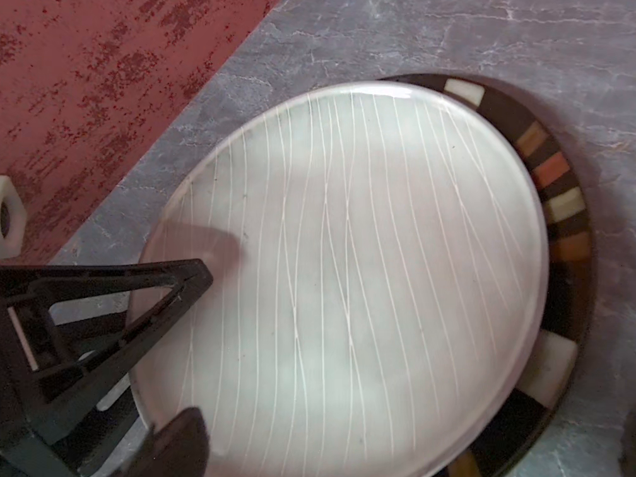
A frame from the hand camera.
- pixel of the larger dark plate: <564, 223>
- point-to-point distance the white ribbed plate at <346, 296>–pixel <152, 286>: 88 mm.
